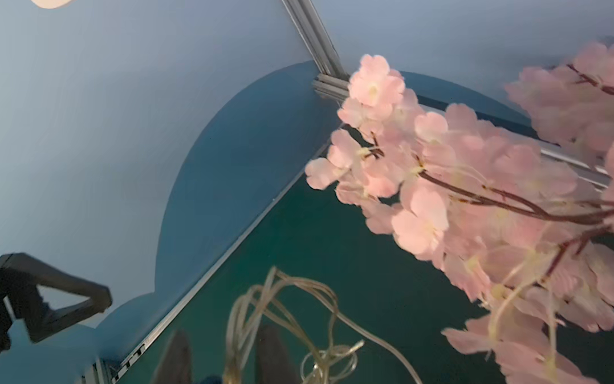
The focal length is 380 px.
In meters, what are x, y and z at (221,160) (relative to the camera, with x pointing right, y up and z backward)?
(-0.170, 0.058, -0.737)

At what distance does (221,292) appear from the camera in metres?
0.74

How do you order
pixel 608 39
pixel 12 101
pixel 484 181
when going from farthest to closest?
pixel 12 101 → pixel 608 39 → pixel 484 181

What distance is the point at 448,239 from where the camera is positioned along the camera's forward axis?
0.25m

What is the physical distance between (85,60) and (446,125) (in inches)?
19.86

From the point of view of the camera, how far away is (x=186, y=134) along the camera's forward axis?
669 millimetres

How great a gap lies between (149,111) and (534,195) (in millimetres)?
548

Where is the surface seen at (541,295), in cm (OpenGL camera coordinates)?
(11.5, -4.7, -24.2)

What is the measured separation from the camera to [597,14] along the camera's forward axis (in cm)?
42.0

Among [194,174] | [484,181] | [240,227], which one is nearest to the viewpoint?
[484,181]

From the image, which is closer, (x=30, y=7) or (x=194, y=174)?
(x=30, y=7)

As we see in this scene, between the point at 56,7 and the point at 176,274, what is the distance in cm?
52.1

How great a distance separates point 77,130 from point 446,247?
0.55 m

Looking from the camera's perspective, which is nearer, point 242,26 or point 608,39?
point 608,39

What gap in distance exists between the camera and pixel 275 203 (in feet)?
2.65

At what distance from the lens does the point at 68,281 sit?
24.3 centimetres

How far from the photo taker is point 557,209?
23.6cm

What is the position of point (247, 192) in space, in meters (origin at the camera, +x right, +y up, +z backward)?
(-0.129, 0.001, -0.801)

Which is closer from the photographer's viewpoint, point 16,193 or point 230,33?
point 16,193

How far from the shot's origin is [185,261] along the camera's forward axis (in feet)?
2.56

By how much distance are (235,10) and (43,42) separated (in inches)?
12.55

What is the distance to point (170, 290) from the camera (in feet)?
2.57

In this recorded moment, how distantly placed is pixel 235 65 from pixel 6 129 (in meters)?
0.39
